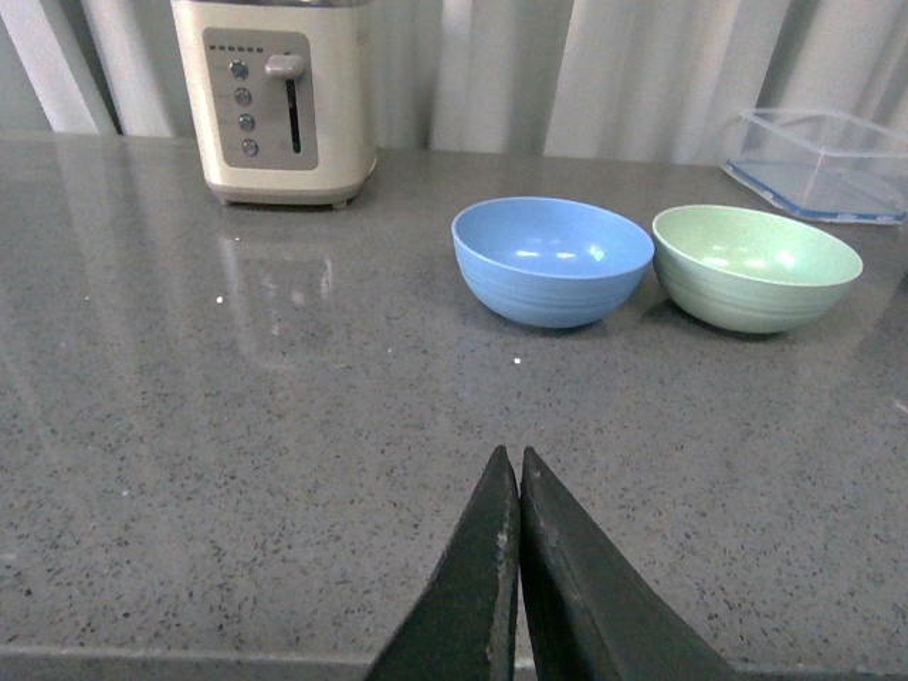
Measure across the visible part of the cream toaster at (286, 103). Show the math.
Real span ~ 16.0 cm
Edge pixels: (190, 103), (372, 103)
Apparent span = 372 - 190 = 182 px
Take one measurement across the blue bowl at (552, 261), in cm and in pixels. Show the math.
Real span ~ 11.8 cm
Edge pixels: (454, 250), (644, 275)
Apparent span = sqrt((644 - 454)**2 + (275 - 250)**2) = 192 px
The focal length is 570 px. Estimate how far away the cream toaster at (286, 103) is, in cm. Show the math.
Distance from the camera = focal length * real span / apparent span = 570 * 16.0 / 182 = 50.1 cm
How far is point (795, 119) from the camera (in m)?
0.728
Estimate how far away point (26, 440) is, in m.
0.274
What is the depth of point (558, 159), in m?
0.752
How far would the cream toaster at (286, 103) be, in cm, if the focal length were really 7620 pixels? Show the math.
Distance from the camera = focal length * real span / apparent span = 7620 * 16.0 / 182 = 669.9 cm
